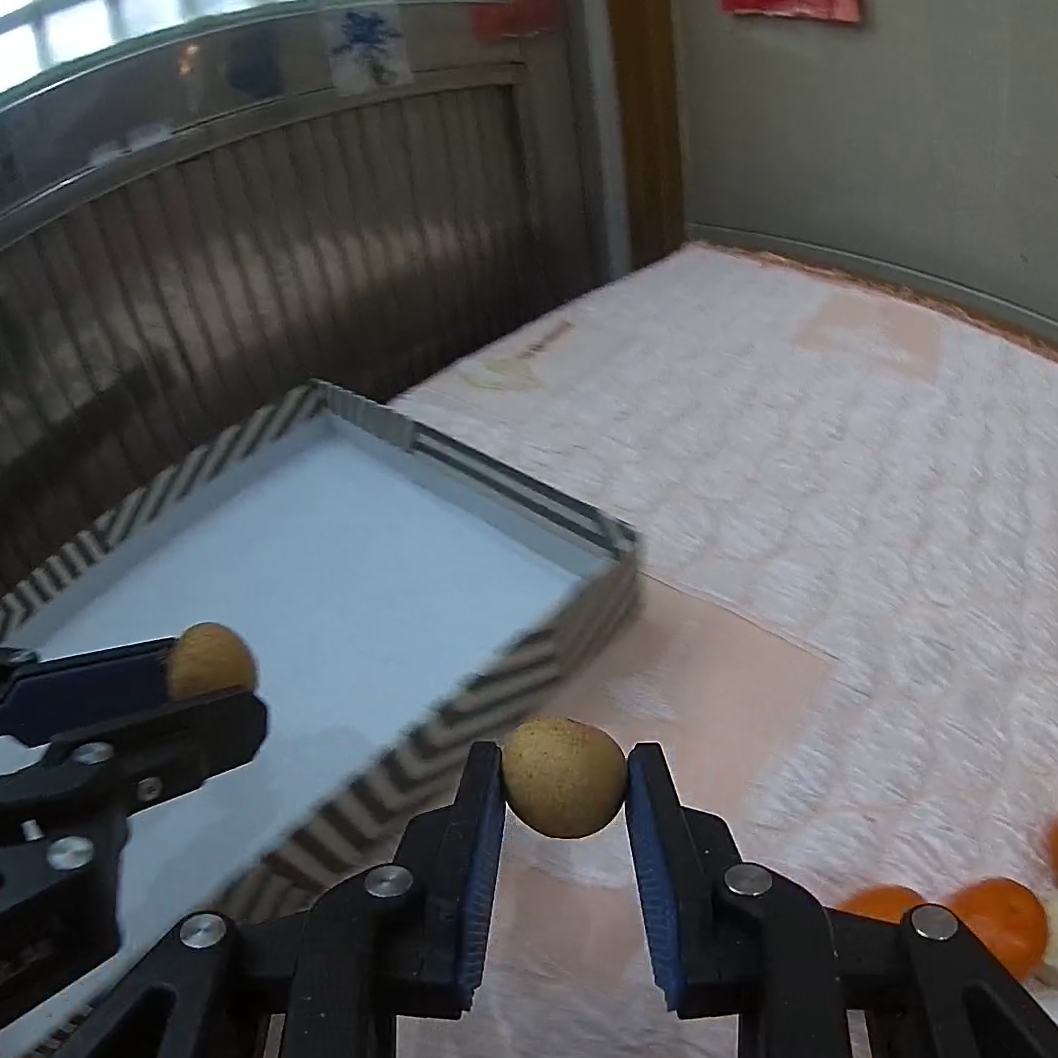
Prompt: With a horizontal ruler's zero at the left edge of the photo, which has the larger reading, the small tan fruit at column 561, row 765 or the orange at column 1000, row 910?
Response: the orange

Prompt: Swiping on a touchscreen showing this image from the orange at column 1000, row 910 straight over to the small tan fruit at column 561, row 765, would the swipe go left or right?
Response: left

